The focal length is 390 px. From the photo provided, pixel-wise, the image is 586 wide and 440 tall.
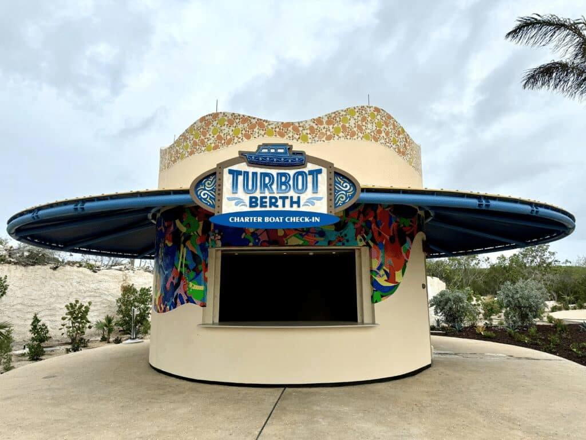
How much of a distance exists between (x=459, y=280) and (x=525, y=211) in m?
40.4

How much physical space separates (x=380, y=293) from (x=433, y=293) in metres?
18.3

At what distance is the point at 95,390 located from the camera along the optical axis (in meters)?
6.22

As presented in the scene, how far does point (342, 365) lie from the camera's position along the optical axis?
6.50m

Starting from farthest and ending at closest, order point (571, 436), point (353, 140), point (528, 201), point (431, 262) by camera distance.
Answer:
point (431, 262), point (353, 140), point (528, 201), point (571, 436)

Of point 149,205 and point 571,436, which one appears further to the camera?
point 149,205

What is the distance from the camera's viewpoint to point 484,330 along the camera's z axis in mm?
14656

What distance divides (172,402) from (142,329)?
1116cm

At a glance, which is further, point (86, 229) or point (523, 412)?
point (86, 229)

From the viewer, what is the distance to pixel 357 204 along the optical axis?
703 cm

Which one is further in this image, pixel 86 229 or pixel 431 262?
pixel 431 262

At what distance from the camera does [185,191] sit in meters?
5.75

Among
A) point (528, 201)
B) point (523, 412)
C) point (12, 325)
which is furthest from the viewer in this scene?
point (12, 325)

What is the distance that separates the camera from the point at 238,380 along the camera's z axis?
6473 millimetres

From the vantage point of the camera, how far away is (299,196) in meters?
5.31

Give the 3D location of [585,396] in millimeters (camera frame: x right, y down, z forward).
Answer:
(4469, 2696, 5891)

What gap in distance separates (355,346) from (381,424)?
2018 millimetres

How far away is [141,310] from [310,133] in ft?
37.8

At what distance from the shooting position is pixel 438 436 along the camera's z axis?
13.8ft

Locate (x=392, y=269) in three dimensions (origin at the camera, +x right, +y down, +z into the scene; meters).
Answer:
(1.86, 0.92, 7.19)

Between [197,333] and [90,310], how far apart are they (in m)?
11.7

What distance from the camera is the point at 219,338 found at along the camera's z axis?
6668 mm

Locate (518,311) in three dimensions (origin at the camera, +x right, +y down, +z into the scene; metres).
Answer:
(8.83, 3.57, 15.09)
